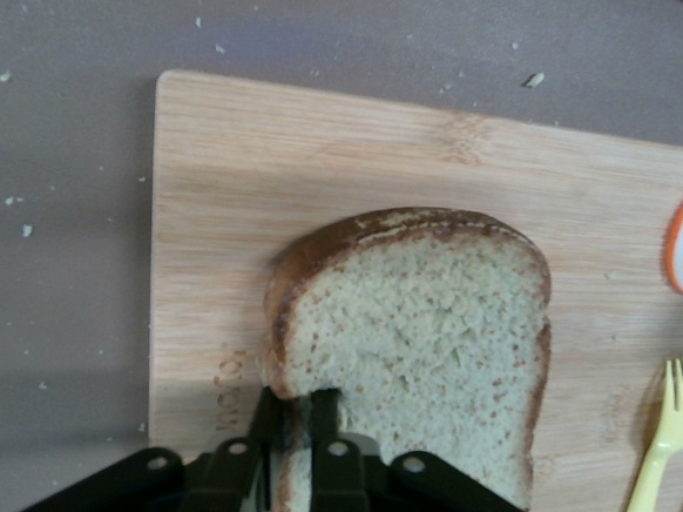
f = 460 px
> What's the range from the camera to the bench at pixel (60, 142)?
Roughly 5.3 inches.
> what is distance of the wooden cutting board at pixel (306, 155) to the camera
Roughly 5.7 inches.
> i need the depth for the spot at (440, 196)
Roughly 6.3 inches.
